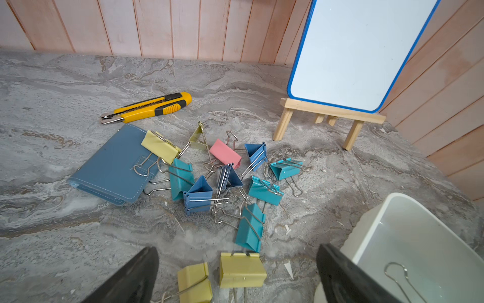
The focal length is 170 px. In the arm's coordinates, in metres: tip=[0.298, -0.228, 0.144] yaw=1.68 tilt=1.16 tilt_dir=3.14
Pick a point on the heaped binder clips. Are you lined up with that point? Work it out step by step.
Heaped binder clips: pixel (228, 181)
Spot straight below the gripper: (210, 276)
Offset right in the image ~ 0.010 m
Offset up in the image ~ 0.098 m
Image right, in the arm's axes = (cos(yaw), sin(yaw)) = (cos(1.68), sin(1.68)) = (-0.109, 0.994)
Image up, in the arm's axes = (-sin(yaw), cos(yaw)) = (-0.994, -0.109)
Move = offset right * image right + offset up * image up = 0.010 * (-0.109, 0.994) + 0.098 * (-0.994, -0.109) = (-0.099, -0.001) m
New position = tip + move = (0.298, -0.228) + (-0.099, -0.001) = (0.199, -0.229) m
Distance to move = sqrt((-0.099)**2 + (-0.001)**2) = 0.099 m
Lined up (within 0.02 m)? 0.099 >= 0.02, so no
